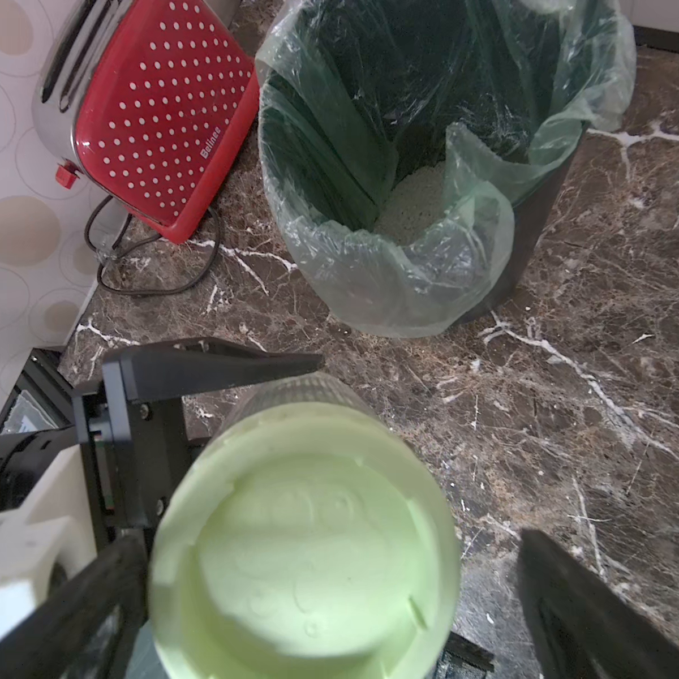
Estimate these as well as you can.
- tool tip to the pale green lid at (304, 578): 0.009 m
